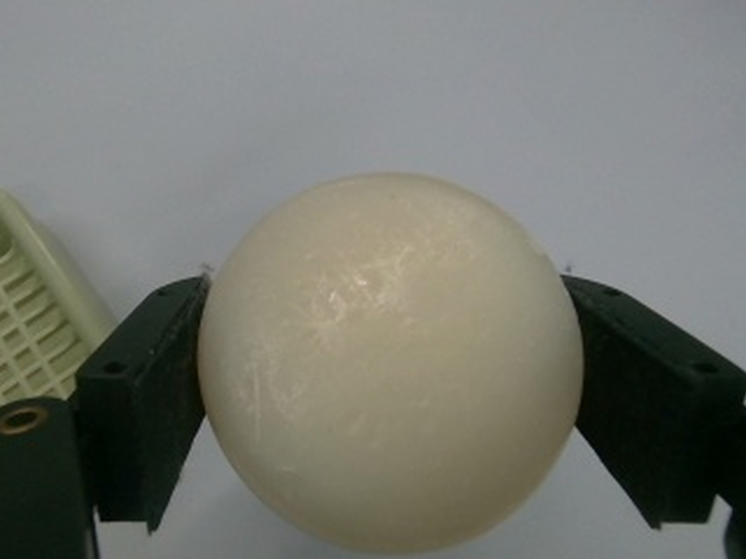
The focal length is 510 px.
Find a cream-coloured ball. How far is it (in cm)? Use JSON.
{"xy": [390, 334], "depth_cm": 7.4}
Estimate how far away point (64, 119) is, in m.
0.250
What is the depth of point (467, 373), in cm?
7.3
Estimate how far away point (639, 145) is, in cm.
23.4
